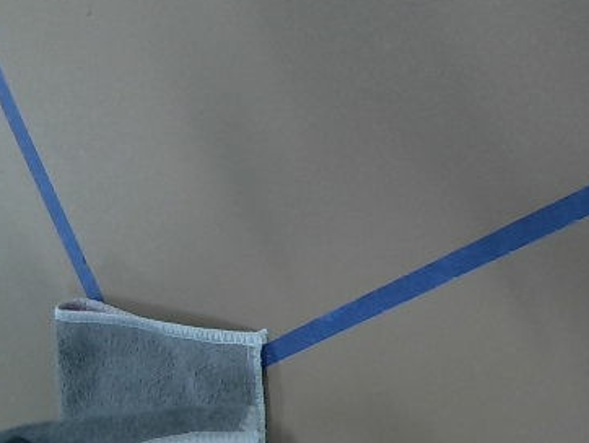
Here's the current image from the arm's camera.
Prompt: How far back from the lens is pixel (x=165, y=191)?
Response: 372 mm

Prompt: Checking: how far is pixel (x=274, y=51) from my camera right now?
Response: 334 mm

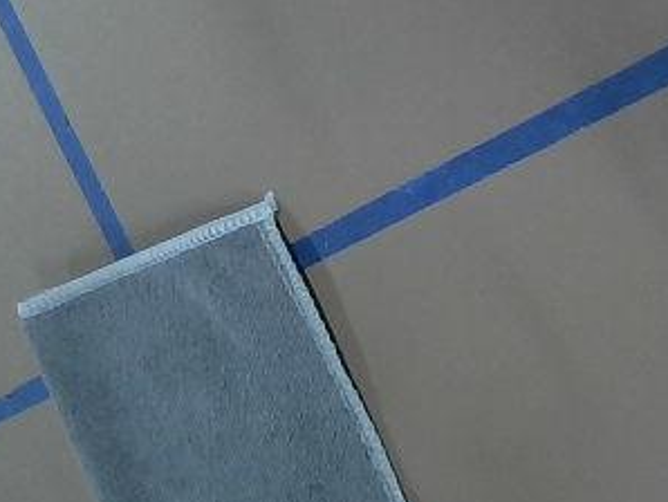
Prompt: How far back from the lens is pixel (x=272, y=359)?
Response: 377 mm

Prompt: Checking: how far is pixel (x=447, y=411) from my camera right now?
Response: 345 mm

